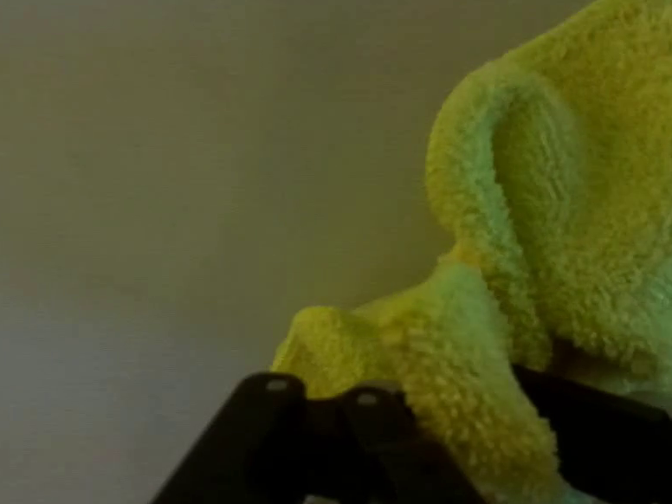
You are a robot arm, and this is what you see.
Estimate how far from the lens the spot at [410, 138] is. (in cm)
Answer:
25 cm
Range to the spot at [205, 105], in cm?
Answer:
25 cm
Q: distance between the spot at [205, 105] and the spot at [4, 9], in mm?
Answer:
77 mm
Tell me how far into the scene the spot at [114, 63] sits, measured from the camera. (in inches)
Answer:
10 in
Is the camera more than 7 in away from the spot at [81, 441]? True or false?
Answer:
True
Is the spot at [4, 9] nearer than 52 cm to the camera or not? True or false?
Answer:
True
